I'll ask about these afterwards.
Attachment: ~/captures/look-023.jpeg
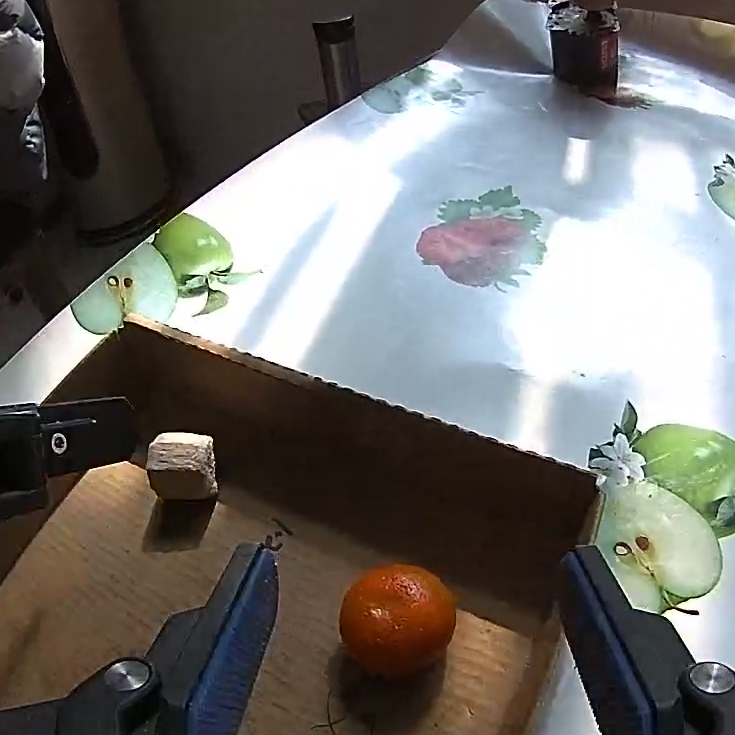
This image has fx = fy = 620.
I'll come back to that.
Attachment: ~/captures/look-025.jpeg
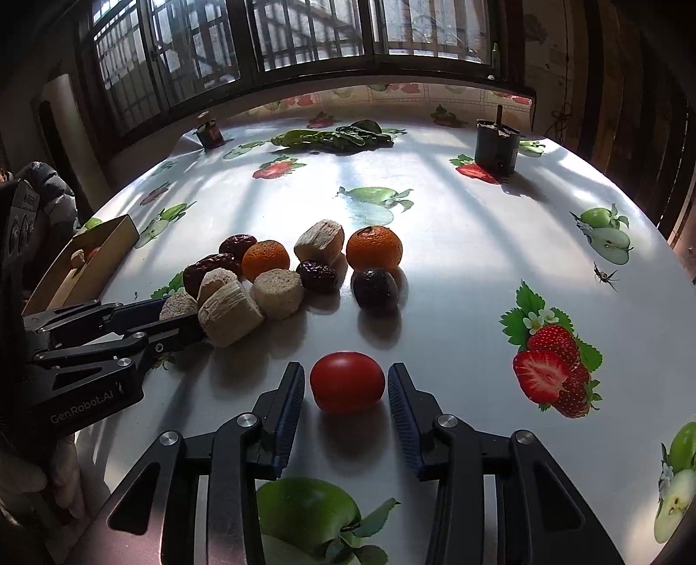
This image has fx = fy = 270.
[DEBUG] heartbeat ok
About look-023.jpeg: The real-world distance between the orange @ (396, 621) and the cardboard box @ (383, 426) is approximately 6.6 cm.
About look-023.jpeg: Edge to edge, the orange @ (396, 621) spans 3.3 cm.
